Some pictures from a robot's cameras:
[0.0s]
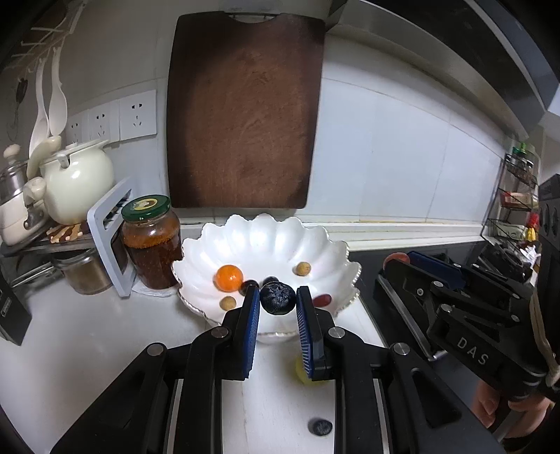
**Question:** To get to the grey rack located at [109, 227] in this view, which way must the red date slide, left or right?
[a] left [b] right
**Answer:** [a] left

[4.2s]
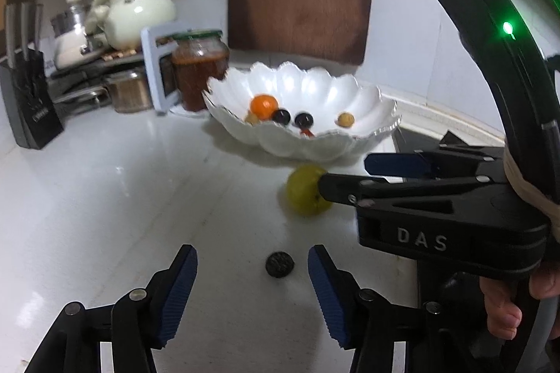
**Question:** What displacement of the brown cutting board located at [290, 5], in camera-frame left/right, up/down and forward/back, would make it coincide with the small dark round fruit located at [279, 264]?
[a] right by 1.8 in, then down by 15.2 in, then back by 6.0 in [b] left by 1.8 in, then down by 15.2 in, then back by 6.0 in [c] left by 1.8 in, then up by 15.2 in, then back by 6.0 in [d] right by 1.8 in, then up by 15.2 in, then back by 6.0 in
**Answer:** [b] left by 1.8 in, then down by 15.2 in, then back by 6.0 in

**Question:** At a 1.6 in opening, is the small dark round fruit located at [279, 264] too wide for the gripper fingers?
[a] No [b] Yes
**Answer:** [a] No

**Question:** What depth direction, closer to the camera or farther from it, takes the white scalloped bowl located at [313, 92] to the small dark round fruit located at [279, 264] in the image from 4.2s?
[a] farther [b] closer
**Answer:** [b] closer

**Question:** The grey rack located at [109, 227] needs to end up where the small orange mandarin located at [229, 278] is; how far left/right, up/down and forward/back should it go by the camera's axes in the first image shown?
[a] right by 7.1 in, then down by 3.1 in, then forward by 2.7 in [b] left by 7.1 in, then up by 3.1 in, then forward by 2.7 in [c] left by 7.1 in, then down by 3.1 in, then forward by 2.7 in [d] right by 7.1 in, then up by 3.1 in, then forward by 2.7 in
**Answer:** [a] right by 7.1 in, then down by 3.1 in, then forward by 2.7 in

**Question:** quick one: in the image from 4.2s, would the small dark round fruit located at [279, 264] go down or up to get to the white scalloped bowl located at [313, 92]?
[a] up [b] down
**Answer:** [a] up

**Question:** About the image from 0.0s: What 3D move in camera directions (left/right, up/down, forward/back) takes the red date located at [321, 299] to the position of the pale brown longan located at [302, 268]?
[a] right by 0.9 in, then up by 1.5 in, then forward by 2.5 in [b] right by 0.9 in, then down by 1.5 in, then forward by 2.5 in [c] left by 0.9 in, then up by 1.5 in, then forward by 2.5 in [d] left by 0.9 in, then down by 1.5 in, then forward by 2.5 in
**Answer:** [c] left by 0.9 in, then up by 1.5 in, then forward by 2.5 in

